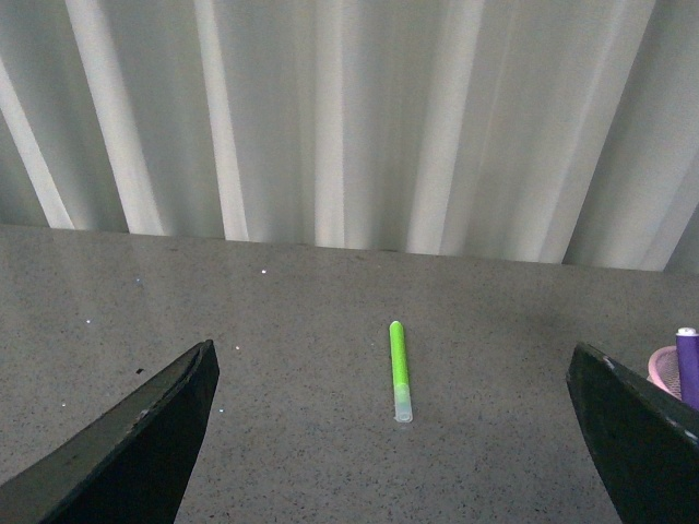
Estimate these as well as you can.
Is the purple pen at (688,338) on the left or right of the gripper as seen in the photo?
right

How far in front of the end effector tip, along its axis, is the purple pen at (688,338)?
about 19.6 centimeters

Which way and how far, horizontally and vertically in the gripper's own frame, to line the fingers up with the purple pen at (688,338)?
right 26.6 centimeters; down 15.5 centimeters

